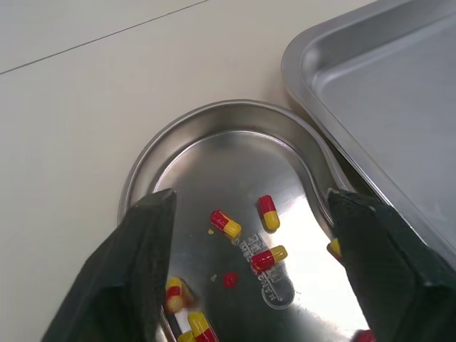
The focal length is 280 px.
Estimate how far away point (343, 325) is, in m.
0.12
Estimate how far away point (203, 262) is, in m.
0.14
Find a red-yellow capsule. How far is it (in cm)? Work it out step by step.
Location: (263, 260)
Edges: (252, 265), (286, 252)
Span in pixels = √((286 − 252)² + (265 − 252)²) = 36 px
Real span ≈ 1.8 cm
Depth = focal length × real span ÷ span in pixels = 280 × 1.8 ÷ 36 = 14.0 cm
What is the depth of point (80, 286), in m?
0.06
